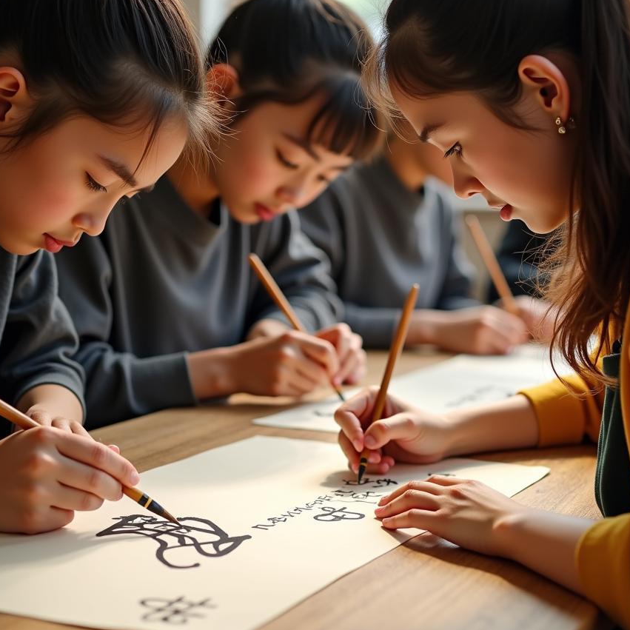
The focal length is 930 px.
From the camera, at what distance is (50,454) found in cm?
64

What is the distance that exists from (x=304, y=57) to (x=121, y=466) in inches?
27.1

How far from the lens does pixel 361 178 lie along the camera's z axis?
1769 mm

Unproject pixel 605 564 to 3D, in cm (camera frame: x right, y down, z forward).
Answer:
(17, 14, 53)

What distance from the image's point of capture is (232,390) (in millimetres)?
1095

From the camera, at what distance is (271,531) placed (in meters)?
0.64

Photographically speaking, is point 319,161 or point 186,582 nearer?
point 186,582

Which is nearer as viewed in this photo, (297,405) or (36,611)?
(36,611)

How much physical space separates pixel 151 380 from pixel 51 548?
0.48 meters

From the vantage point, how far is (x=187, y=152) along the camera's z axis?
1022 millimetres

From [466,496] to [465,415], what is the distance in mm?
236

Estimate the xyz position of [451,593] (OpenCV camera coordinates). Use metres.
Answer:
(0.08, 0.16, 0.54)

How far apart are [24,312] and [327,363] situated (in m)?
0.35

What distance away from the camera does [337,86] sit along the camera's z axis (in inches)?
45.8

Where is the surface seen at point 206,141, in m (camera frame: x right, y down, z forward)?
(-0.11, -0.17, 0.92)

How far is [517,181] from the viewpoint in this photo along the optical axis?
2.29ft

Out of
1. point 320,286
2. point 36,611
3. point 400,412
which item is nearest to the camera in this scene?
point 36,611

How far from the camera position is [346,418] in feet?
2.70

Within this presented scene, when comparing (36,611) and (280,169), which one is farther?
(280,169)

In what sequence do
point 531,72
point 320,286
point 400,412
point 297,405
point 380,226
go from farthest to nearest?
point 380,226 > point 320,286 > point 297,405 > point 400,412 > point 531,72

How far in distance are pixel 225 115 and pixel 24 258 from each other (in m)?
0.28

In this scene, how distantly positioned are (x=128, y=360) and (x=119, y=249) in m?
0.18

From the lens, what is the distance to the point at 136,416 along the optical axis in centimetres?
108
